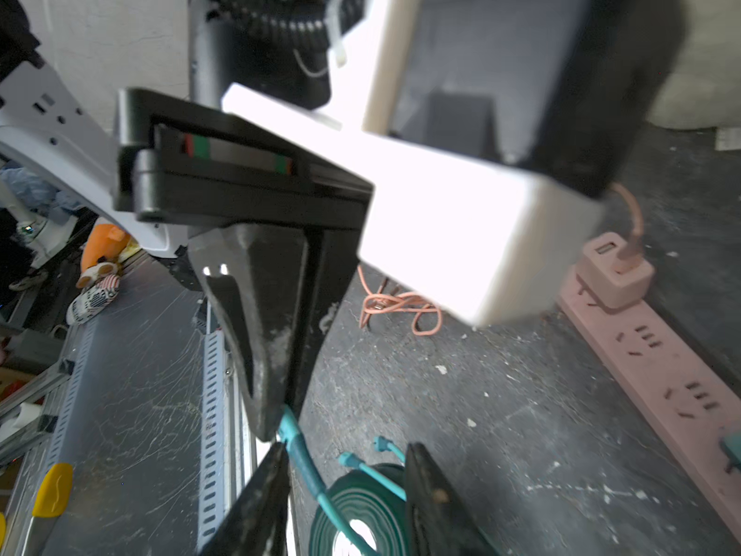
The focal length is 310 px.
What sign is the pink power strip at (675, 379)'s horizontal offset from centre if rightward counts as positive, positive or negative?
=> positive
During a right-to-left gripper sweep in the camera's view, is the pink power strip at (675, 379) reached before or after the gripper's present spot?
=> before
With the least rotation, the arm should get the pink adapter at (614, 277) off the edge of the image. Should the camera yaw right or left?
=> left
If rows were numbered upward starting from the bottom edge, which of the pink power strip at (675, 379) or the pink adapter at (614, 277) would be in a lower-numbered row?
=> the pink power strip
